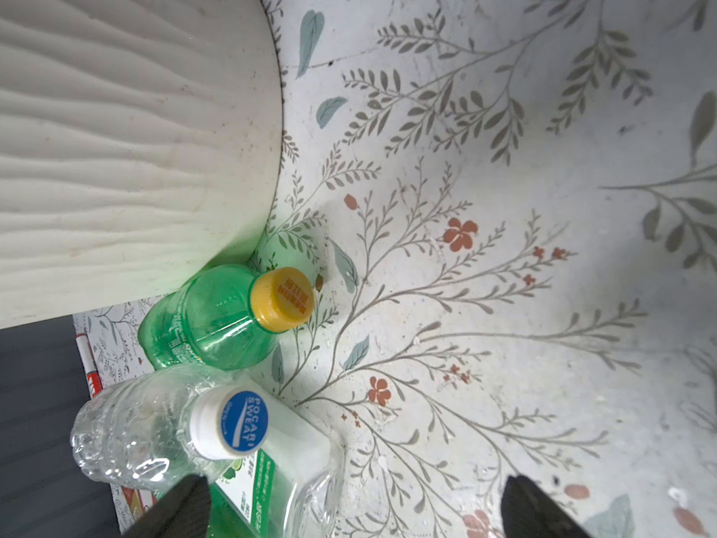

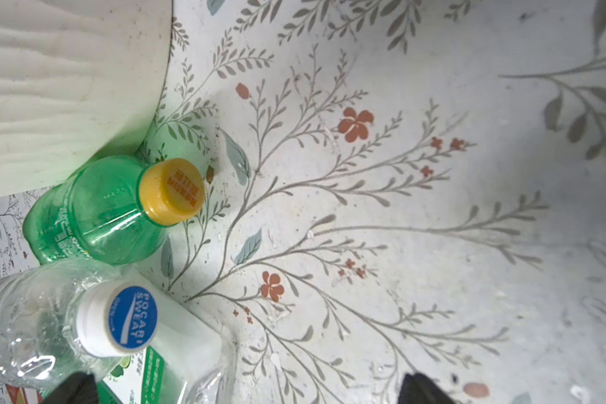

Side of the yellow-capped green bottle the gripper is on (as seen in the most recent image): right
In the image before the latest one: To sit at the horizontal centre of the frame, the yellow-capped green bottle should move right.
